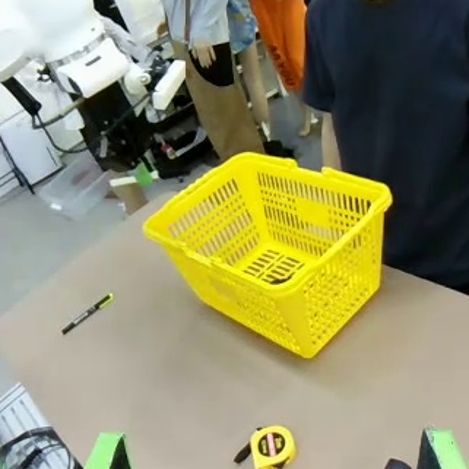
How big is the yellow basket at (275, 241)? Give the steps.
Real span ≈ 37.1 cm
Opposite edges: (191, 187), (376, 289)
Span in pixels = √((376 - 191)² + (289 - 187)²) = 211 px
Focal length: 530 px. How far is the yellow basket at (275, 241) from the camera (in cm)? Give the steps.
Distance = focal length × real span / span in pixels = 530 × 37.1 / 211 = 93.2 cm
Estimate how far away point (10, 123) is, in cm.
394.0
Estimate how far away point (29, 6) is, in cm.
51.0
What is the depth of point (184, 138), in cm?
352.0
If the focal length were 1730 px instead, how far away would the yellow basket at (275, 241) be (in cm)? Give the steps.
Distance = focal length × real span / span in pixels = 1730 × 37.1 / 211 = 304.2 cm
